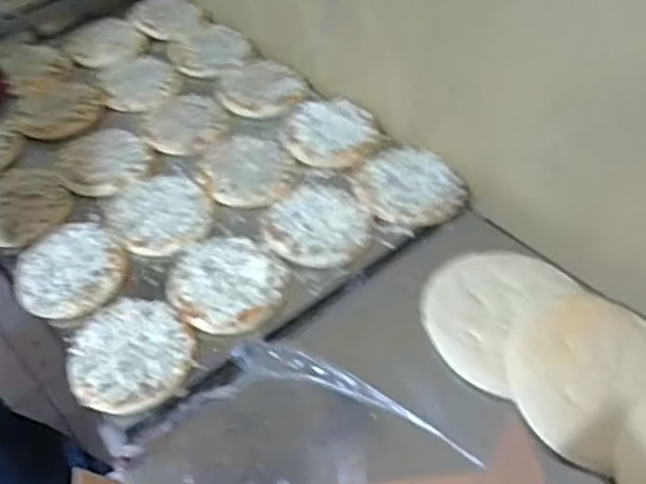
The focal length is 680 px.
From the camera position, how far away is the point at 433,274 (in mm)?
896

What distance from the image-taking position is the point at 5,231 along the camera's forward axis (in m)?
0.954

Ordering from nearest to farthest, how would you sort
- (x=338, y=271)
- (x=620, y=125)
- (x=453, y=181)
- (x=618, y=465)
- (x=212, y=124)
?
(x=618, y=465) → (x=620, y=125) → (x=338, y=271) → (x=453, y=181) → (x=212, y=124)

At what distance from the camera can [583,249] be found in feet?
3.114

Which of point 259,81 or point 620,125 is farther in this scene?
point 259,81

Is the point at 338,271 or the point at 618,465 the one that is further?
the point at 338,271

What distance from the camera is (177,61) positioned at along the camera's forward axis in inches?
49.19

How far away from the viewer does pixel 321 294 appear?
35.85 inches

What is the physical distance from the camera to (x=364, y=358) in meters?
0.847

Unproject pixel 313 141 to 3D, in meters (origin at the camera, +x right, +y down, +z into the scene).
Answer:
(-0.017, -0.161, 1.085)

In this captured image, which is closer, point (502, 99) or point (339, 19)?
point (502, 99)

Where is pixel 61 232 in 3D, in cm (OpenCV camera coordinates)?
(-37.4, -1.3, 93.7)

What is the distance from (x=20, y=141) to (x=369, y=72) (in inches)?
23.16

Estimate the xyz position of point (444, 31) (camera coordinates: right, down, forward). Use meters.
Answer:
(0.164, -0.289, 0.949)

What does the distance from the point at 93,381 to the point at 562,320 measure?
0.546 meters

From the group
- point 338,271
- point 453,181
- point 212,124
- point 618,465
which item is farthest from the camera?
point 212,124

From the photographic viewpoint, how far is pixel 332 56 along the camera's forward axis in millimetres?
1110

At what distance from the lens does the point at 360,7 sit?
40.06 inches

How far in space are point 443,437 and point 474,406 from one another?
0.049 metres

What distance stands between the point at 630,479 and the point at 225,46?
0.964m

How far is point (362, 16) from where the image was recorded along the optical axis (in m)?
1.024

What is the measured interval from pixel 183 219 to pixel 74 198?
0.186 m

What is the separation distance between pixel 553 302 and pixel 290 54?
0.643 meters
